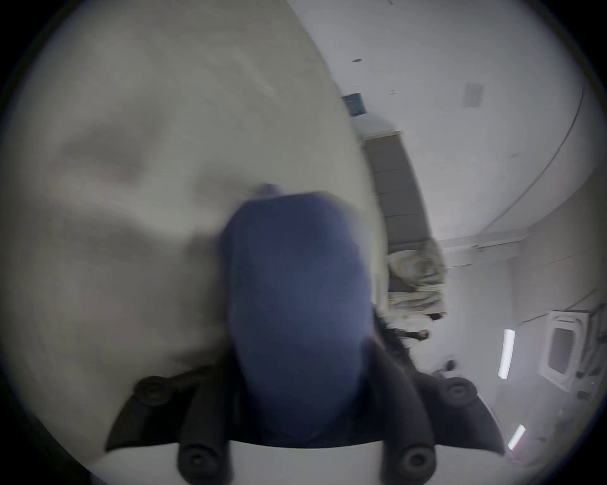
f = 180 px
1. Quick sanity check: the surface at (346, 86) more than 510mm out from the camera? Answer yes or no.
yes
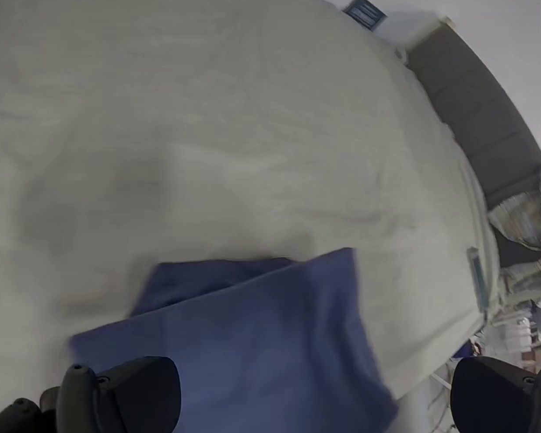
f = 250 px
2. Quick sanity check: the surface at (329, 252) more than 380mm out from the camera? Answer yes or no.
no
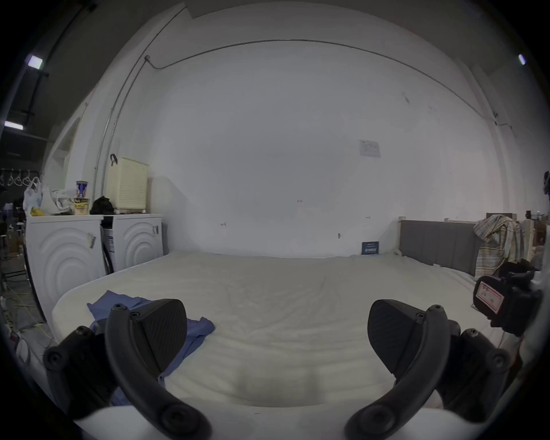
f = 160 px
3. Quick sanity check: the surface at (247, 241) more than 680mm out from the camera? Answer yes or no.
yes
